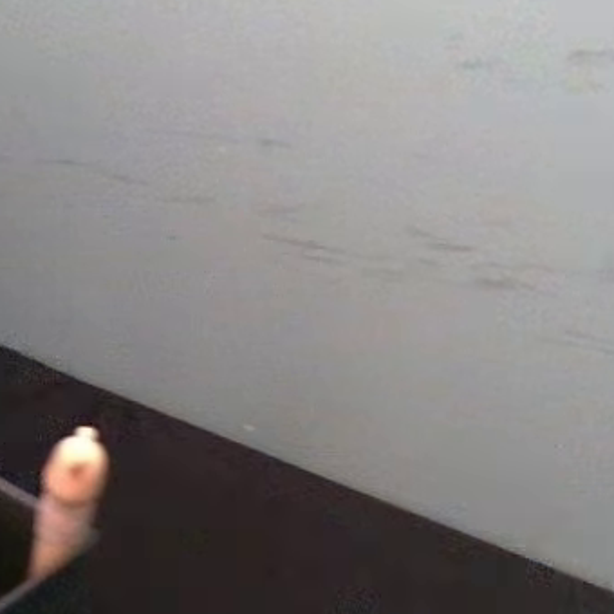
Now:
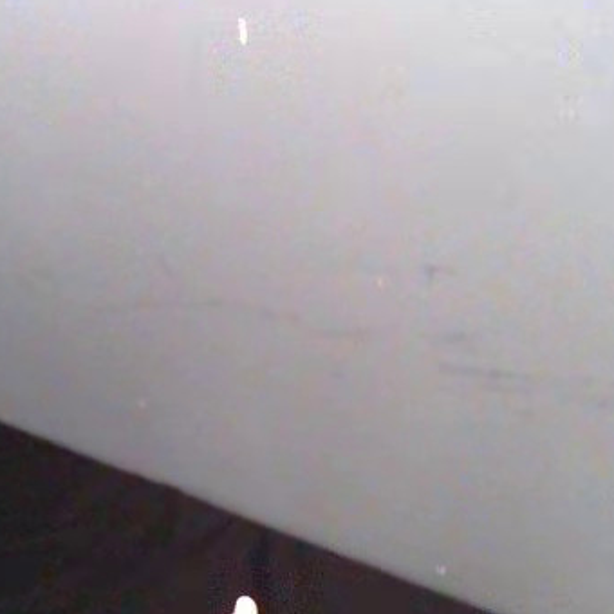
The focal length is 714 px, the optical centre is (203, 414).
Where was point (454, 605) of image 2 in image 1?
[257, 454]
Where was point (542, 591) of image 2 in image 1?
[331, 442]
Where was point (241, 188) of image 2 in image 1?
[102, 46]
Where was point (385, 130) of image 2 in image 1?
[239, 4]
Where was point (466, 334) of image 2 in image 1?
[291, 207]
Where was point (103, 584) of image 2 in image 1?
out of view
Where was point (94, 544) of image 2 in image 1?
out of view
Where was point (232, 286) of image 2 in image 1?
[85, 145]
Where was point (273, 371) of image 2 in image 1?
[117, 233]
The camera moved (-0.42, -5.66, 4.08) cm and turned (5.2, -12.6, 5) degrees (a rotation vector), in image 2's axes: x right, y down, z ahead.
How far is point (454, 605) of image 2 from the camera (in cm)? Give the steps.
Same point in image 1: (257, 454)
Lens distortion: small
Corrected for the turn = (257, 454) rotated by (-5.2, 12.6, -5) degrees = (428, 511)
Disparity in y = 511 - 605 = -94 px
Pixels from centre = 511 - 414 = 97 px
Depth = (focal length × move down - pixels from centre × move ahead) / disparity = (714 × (-5.66) - 97 × 4.08) / (-94) = (-4041.24 - 395.76) / (-94) = -4437 / (-94) = 47.2 cm
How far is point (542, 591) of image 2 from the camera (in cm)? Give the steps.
Same point in image 1: (331, 442)
Lens distortion: small
Corrected for the turn = (331, 442) rotated by (-5.2, 12.6, -5) degrees = (509, 492)
Disparity in y = 492 - 591 = -99 px
Pixels from centre = 492 - 414 = 78 px
Depth = (focal length × move down - pixels from centre × move ahead) / disparity = (714 × (-5.66) - 78 × 4.08) / (-99) = (-4041.24 - 318.24) / (-99) = -4359.48 / (-99) = 44.0 cm
